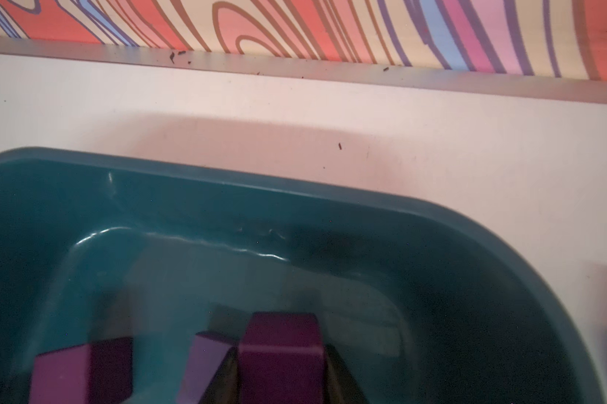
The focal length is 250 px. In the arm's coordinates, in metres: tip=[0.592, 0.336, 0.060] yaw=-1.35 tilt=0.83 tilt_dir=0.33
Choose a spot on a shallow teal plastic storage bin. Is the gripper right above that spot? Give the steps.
Shallow teal plastic storage bin: at (435, 213)
Going straight down, the gripper lands at: (281, 360)
Error right in the picture: about 0.052 m
Error up in the picture: about 0.044 m
Picture right, in the arm's axes = (cos(yaw), sin(yaw)) = (cos(-1.35), sin(-1.35)) = (0.219, -0.976)
Picture up, in the arm's axes = (-sin(yaw), cos(yaw)) = (0.976, 0.219)
Move = error right * picture right + error up * picture up = 0.052 * (0.219, -0.976) + 0.044 * (0.976, 0.219) = (0.054, -0.041) m
Target = tip + move = (0.592, 0.336) + (0.054, -0.041) = (0.646, 0.295) m
Distance to move = sqrt(0.054^2 + (-0.041)^2) = 0.068 m
Lined up (within 0.02 m)? 0.068 >= 0.02, so no
